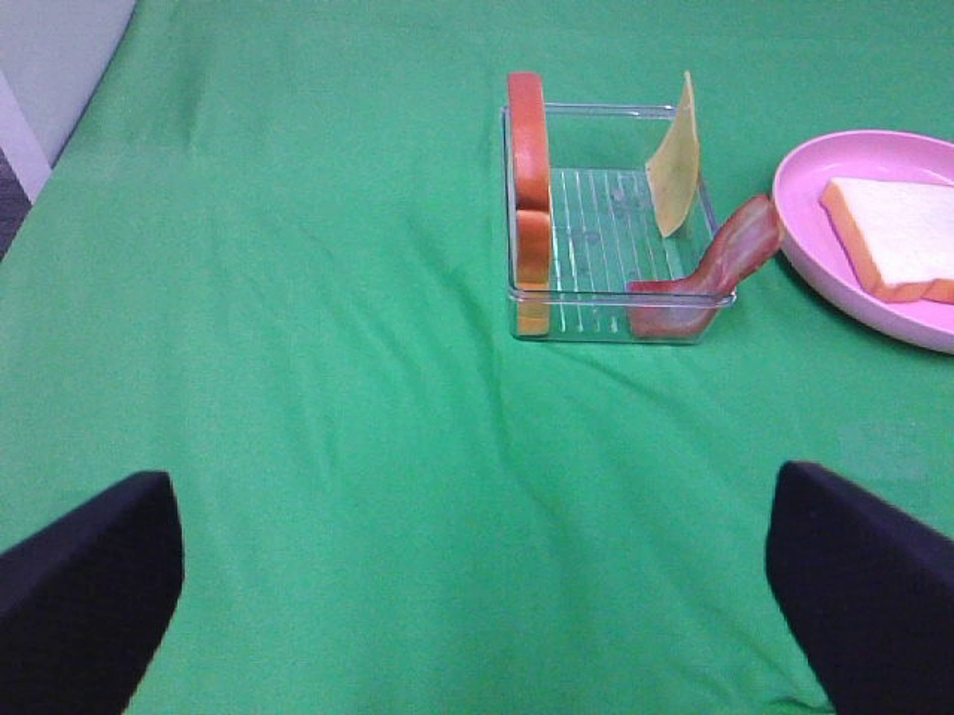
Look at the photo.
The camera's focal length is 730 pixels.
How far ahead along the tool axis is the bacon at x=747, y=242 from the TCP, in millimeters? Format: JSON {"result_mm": 303}
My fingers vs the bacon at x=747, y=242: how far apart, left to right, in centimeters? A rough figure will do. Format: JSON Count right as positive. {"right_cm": 16}
